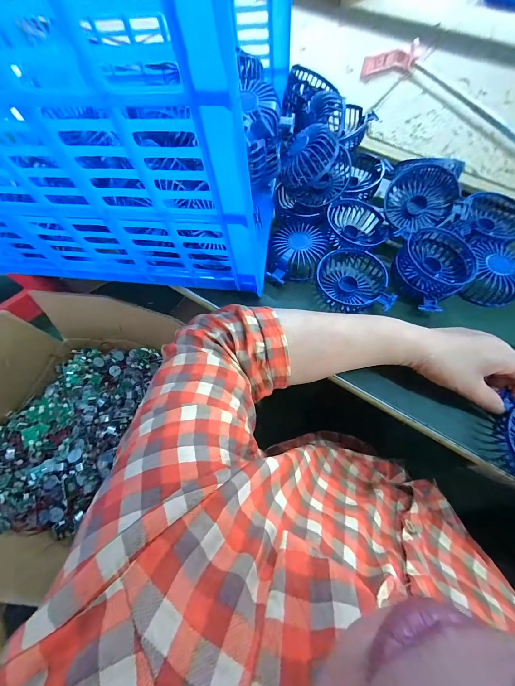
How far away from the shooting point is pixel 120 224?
0.30m

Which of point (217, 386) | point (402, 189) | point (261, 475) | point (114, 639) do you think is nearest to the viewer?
point (114, 639)

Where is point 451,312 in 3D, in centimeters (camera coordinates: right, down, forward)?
(26.7, -4.2, 37.8)

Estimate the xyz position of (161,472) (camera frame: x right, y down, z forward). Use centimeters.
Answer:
(-6.0, 8.1, 17.3)

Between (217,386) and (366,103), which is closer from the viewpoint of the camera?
(217,386)

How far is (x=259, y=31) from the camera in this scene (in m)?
0.46

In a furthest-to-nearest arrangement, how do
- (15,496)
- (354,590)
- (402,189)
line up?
1. (15,496)
2. (402,189)
3. (354,590)

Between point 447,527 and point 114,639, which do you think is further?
point 447,527

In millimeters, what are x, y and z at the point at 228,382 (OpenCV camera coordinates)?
(-28, 37, 259)

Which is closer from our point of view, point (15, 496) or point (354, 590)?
point (354, 590)

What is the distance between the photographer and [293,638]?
0.13 m

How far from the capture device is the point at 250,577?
14.5 centimetres

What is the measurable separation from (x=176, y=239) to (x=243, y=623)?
0.31 metres

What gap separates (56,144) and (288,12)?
0.47 meters

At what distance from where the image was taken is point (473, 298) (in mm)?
370

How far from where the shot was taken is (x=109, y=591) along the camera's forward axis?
0.12m

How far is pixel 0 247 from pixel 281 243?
0.37 meters

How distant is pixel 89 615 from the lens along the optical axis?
0.12 meters

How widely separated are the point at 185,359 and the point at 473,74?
31.38 inches

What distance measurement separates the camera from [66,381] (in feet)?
1.85

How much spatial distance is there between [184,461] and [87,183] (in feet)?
0.83

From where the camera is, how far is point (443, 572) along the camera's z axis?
25.1cm

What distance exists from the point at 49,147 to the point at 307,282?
298 mm
